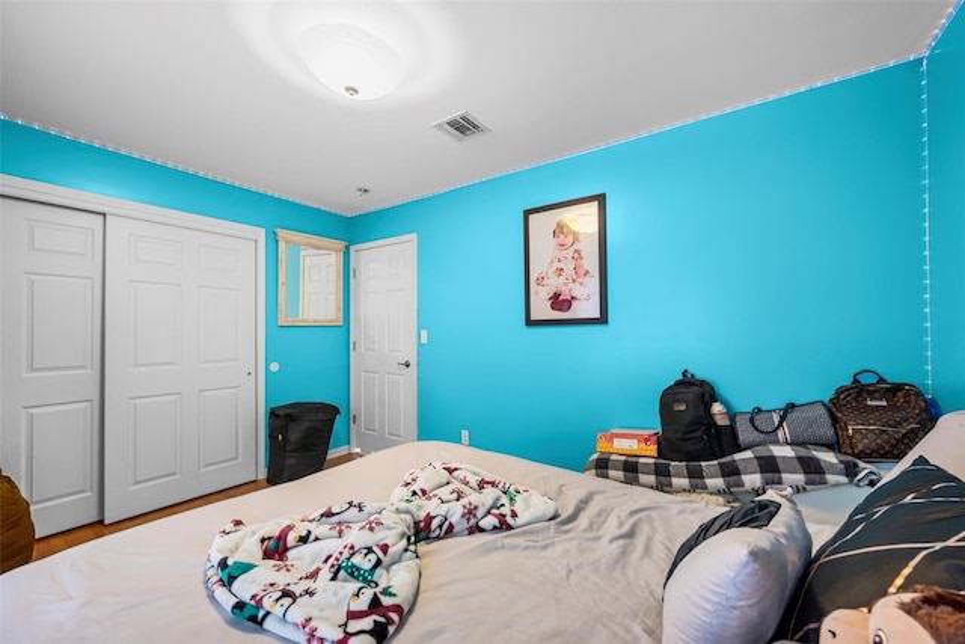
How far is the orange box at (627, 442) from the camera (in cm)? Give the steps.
Opposite edges: (596, 440), (658, 444)
Physical size ≈ 36.3 cm
Size in pixels = √((658 - 596)² + (444 - 440)²) = 62 px
Focal length ≈ 390 px
Depth = focal length · physical size / size in pixels = 390 · 36.3 / 62 = 228.3 cm
